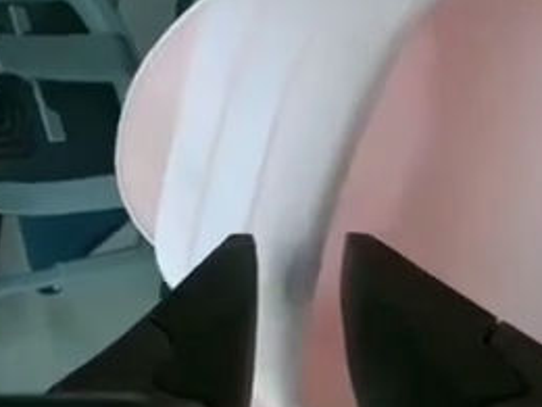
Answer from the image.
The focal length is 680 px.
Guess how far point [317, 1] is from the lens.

Close to 11.9 cm.

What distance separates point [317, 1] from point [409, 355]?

Roughly 6.9 cm.

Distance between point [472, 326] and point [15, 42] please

115.9 cm or so.

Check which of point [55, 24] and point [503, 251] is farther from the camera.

Point [55, 24].

